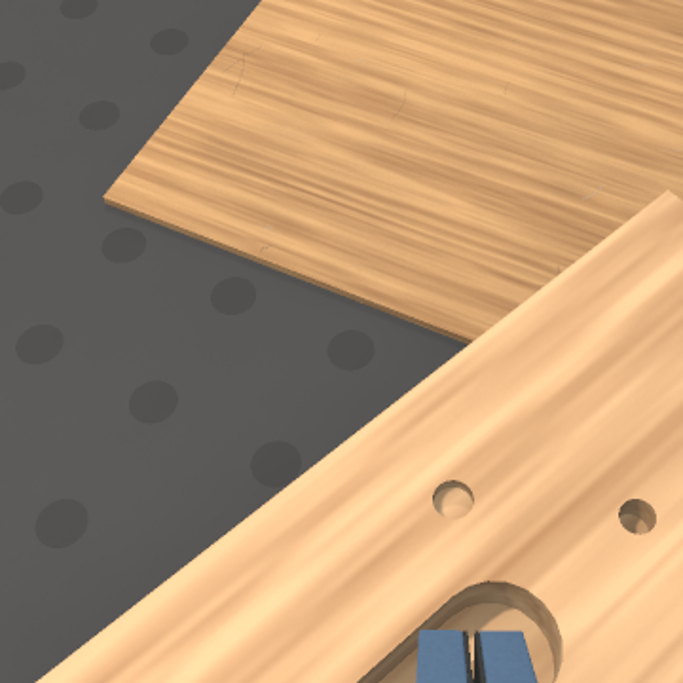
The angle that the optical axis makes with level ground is 58°.
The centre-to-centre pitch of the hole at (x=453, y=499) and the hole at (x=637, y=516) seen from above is 40 millimetres.
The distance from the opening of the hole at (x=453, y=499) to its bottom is 4 millimetres.
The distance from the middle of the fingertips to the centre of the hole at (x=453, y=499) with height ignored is 50 millimetres.
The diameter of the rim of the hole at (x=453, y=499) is 9 millimetres.
